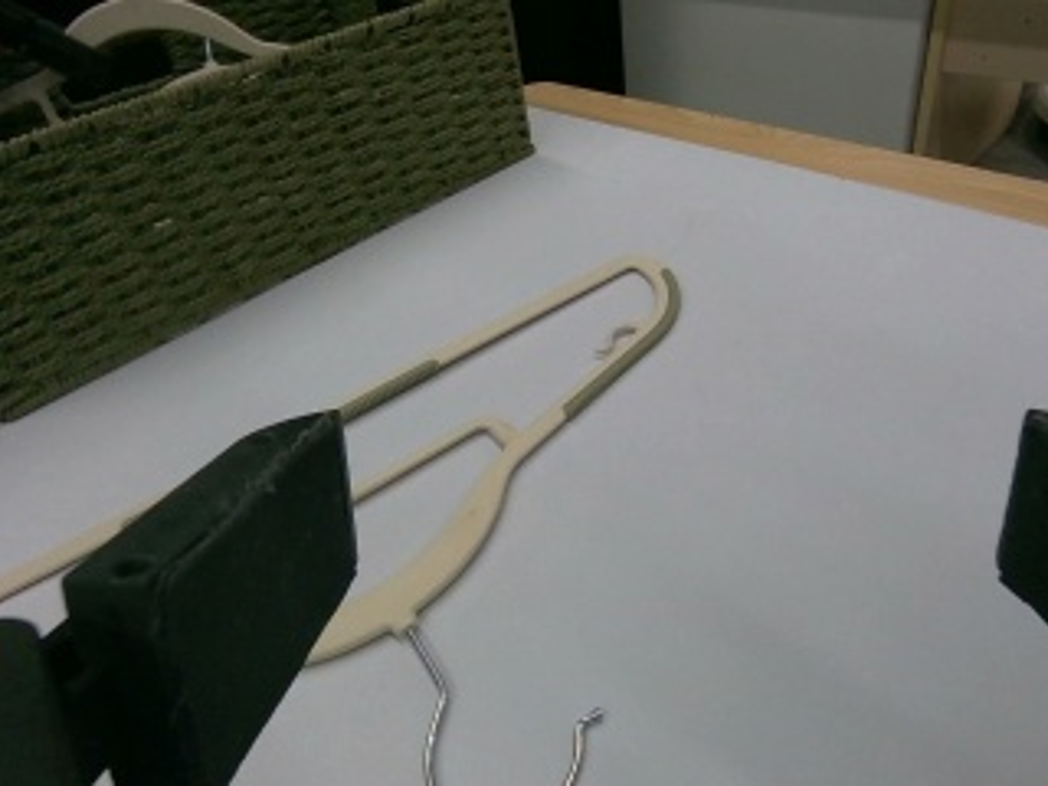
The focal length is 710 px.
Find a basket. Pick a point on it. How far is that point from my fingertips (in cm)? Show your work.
Where the fingertips would meet: pixel (667, 433), depth: about 11.2 cm
Basket: pixel (119, 221), depth: about 36.1 cm
Forward = object depth - fingertip depth = 36.1 - 11.2 = 24.9 cm
Right of the fingertips: about -26.0 cm
Down from the fingertips: about -9.4 cm
Straight-line distance = sqrt(forward^2 + right^2 + down^2) = sqrt(24.9^2 + (-26.0)^2 + (-9.4)^2) = 37.2 cm
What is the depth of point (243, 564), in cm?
6.7
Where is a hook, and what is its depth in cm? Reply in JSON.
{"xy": [591, 718], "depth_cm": 21.2}
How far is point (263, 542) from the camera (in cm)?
7.0
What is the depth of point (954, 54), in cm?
133.2
